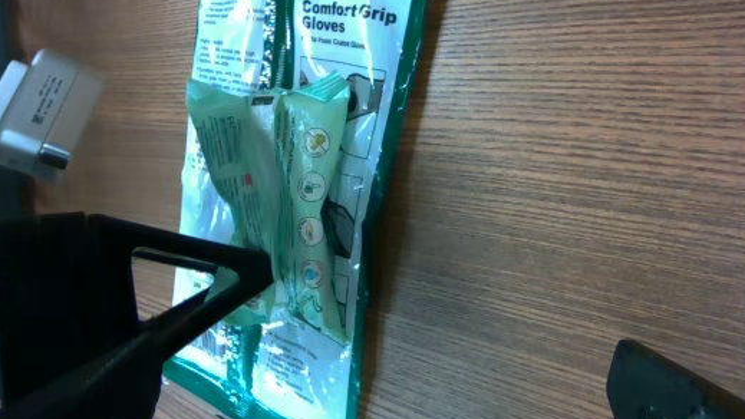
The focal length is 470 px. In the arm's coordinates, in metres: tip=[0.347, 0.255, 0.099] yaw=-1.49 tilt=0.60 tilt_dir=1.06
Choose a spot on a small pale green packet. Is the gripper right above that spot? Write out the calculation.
Small pale green packet: pixel (272, 132)
Spot straight below the gripper: (518, 252)
Gap right in the image ~ -0.097 m
Gap up in the image ~ 0.049 m
Image right, in the arm's axes = (cos(yaw), sin(yaw)) = (cos(-1.49), sin(-1.49)) = (0.081, -0.997)
Image up, in the arm's axes = (-sin(yaw), cos(yaw)) = (0.997, 0.081)
Move = gap right * image right + gap up * image up = -0.097 * (0.081, -0.997) + 0.049 * (0.997, 0.081) = (0.041, 0.101) m
New position = tip + move = (0.347, 0.255) + (0.041, 0.101) = (0.388, 0.356) m
Distance to move = sqrt(0.041**2 + 0.101**2) = 0.109 m
Lined up (within 0.02 m)? 0.109 >= 0.02, so no
